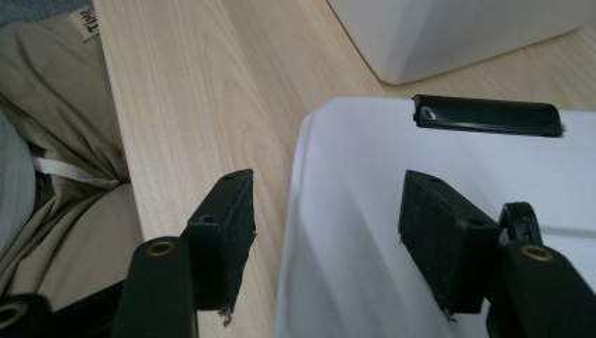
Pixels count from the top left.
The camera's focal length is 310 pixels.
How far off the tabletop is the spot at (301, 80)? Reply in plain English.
Its height is 0 mm.
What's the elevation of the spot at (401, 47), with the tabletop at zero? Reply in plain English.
It's 33 mm up.
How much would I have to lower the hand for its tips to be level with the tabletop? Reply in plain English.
The drop is 52 mm.
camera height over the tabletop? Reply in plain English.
It's 159 mm up.
